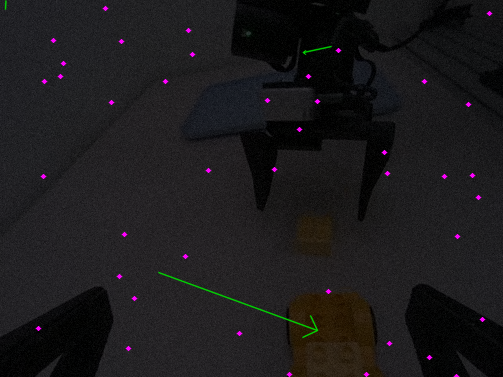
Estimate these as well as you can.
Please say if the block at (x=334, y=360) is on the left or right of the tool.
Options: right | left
right
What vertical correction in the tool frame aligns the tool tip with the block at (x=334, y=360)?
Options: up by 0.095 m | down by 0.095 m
down by 0.095 m
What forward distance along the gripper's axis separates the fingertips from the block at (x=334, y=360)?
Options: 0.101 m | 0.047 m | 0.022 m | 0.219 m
0.047 m
